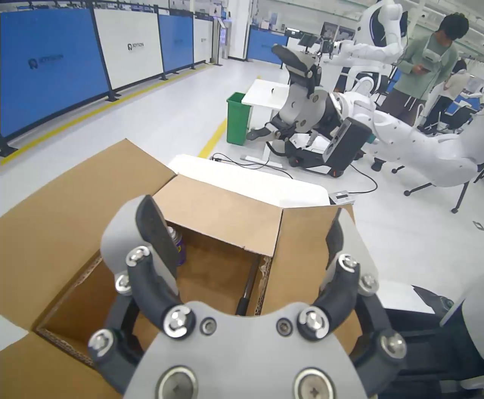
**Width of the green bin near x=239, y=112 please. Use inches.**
8.9 in

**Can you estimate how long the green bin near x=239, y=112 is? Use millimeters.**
569 mm

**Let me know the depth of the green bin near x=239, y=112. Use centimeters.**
182.6 cm

